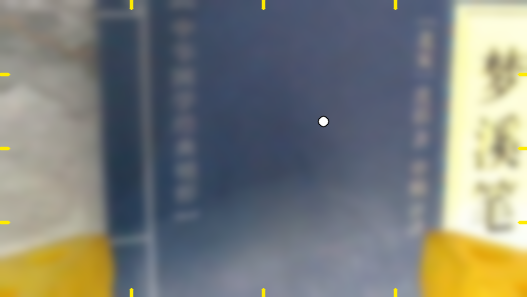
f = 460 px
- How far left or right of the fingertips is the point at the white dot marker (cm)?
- It's 1.4 cm to the right.
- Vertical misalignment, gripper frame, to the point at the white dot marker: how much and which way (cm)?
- About 1.7 cm up.
